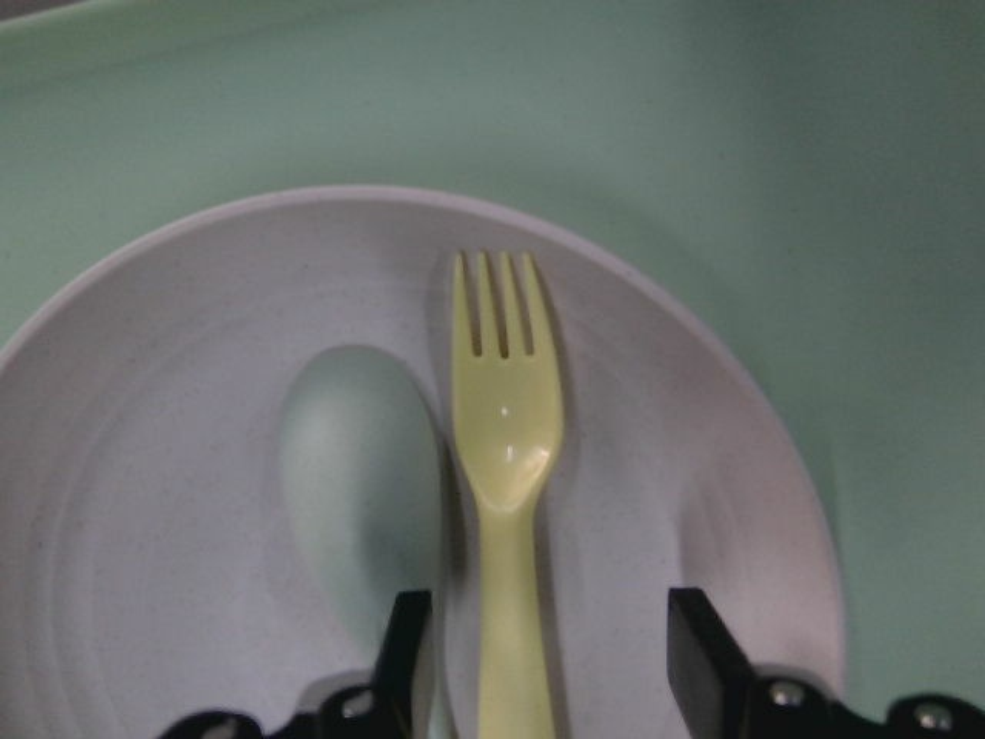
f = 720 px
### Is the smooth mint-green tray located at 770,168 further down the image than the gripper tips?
No.

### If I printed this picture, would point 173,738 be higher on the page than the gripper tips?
No.

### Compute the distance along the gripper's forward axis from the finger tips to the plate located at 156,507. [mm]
Roughly 9mm.

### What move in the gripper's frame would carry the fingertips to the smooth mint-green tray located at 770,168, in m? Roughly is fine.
0.05m right / 0.10m up / 0.02m forward.

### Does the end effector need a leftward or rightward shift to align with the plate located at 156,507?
Left.

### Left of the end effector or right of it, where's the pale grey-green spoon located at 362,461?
Left.

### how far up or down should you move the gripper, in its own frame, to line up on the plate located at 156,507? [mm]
25mm up.

